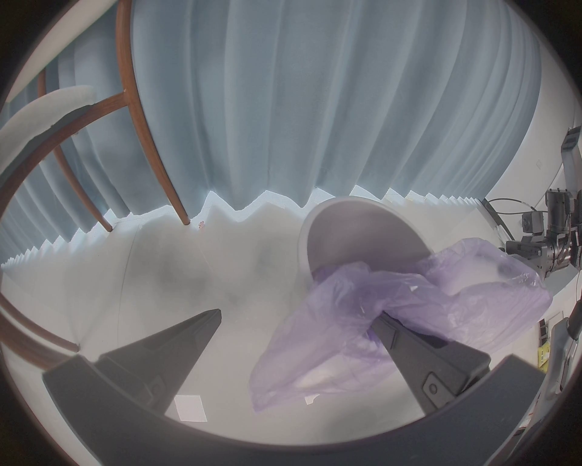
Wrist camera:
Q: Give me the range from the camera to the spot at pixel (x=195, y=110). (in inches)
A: The camera is 11.9 in from the spot at pixel (x=195, y=110).
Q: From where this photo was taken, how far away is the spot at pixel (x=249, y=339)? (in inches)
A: The depth is 11.7 in.
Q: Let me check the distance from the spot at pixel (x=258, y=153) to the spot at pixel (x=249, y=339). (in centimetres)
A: Close to 47.0 cm.
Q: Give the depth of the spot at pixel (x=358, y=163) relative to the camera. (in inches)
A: Looks like 17.5 in.
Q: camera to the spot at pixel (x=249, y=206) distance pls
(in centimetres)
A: Depth: 53.0 cm.
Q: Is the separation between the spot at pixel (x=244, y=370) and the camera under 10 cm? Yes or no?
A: No.
